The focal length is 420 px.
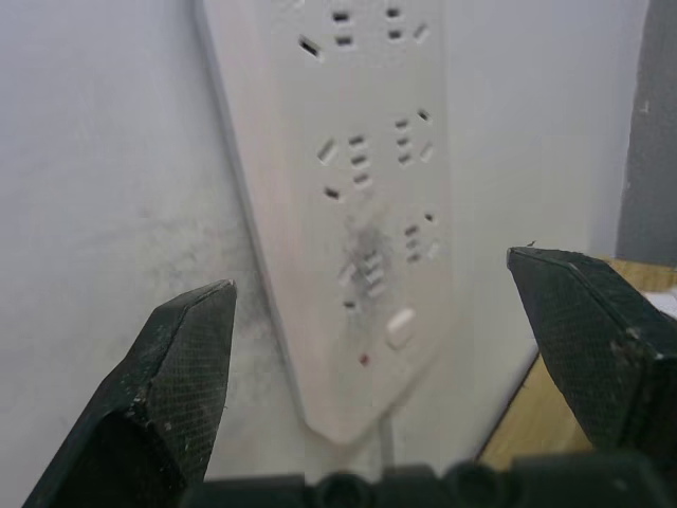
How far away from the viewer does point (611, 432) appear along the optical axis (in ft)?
0.221

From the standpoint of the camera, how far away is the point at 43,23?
0.299ft

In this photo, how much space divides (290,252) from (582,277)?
0.083 metres

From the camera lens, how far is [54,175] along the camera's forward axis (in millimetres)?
98

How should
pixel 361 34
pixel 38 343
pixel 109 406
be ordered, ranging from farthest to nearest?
pixel 361 34 > pixel 38 343 > pixel 109 406

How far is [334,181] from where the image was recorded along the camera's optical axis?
0.455 ft

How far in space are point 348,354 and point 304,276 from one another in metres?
0.043

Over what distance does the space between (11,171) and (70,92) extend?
0.023m

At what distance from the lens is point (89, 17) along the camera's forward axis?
0.097m

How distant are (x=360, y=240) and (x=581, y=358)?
0.296 feet

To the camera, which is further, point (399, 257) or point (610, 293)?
point (399, 257)

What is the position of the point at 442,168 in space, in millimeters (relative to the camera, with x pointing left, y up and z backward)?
(-46, 38, -187)

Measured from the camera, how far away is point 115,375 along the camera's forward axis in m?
0.066

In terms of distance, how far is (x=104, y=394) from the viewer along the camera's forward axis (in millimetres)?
63

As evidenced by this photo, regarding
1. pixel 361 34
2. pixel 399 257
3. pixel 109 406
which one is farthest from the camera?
pixel 399 257

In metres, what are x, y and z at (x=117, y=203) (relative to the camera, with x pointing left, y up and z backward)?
(0.060, 0.013, -0.110)

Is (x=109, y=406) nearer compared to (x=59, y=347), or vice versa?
(x=109, y=406)

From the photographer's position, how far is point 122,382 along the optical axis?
6.5 centimetres

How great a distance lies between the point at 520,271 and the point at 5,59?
0.126 m

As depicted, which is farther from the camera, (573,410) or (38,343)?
(38,343)

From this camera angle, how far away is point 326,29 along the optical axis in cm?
12.2

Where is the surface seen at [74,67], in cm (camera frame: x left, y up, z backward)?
(6.3, 4.4, -9.7)

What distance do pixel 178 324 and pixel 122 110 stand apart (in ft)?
0.209
